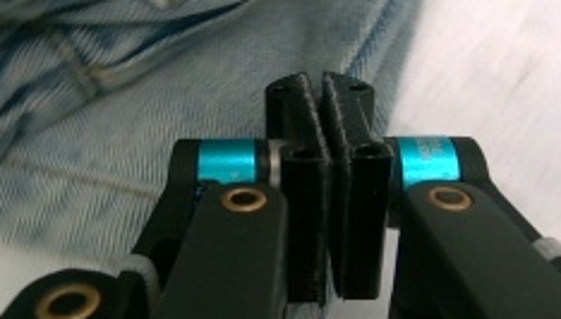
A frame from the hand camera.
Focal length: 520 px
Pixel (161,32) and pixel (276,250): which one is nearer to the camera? pixel (276,250)
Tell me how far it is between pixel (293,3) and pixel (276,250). 3.2 inches
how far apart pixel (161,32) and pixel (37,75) 1.2 inches
